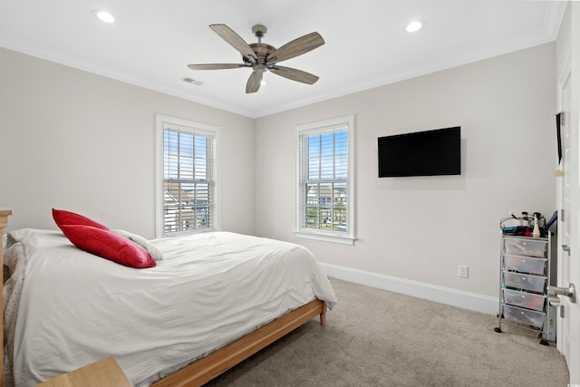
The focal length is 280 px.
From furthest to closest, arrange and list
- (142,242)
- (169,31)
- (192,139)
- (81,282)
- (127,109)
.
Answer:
(192,139) → (127,109) → (169,31) → (142,242) → (81,282)

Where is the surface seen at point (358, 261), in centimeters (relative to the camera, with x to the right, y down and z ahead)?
(96, 95, 397)

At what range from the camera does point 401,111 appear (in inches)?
140

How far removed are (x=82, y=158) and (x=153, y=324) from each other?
99.3 inches

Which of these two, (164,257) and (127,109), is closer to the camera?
(164,257)

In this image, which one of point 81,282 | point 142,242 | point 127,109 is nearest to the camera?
point 81,282

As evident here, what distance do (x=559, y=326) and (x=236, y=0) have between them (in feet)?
12.0

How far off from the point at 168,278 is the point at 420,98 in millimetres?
3299

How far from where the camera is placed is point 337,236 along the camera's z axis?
4176mm

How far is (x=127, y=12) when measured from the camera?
235 cm

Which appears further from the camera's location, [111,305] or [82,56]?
[82,56]

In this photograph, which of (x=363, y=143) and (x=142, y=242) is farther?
(x=363, y=143)

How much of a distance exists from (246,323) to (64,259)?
3.87 ft

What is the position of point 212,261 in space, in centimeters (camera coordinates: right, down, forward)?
(-60, 53, 220)

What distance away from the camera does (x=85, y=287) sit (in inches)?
58.3

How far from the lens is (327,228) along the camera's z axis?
4.37 meters

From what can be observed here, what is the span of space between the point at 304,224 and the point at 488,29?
3292 mm

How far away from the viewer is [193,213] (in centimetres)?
436

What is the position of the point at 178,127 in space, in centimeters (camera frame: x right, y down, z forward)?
(-162, -97, 413)

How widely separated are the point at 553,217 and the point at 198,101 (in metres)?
4.43

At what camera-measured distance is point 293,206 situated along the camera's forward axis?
15.5ft

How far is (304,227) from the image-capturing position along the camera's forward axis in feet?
15.3

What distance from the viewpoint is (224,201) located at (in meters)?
4.72
